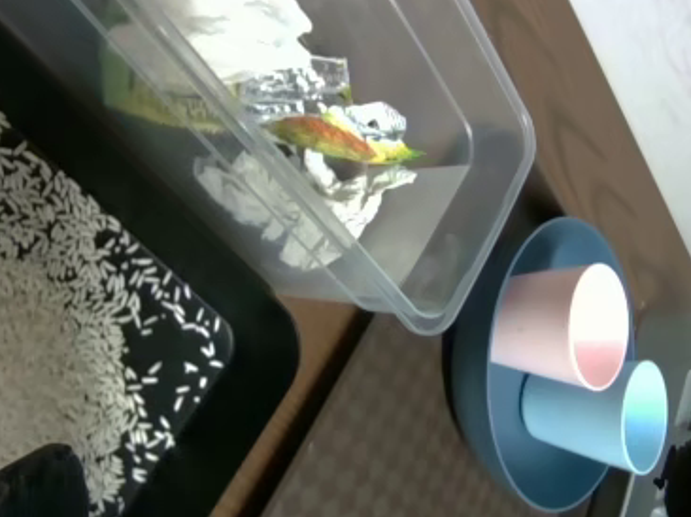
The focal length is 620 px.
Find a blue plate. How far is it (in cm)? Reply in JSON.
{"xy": [552, 476], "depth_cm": 44.4}
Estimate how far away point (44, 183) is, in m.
0.24
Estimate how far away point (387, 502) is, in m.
0.37
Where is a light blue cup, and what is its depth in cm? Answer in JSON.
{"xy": [606, 425], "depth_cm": 39.7}
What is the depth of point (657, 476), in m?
0.52
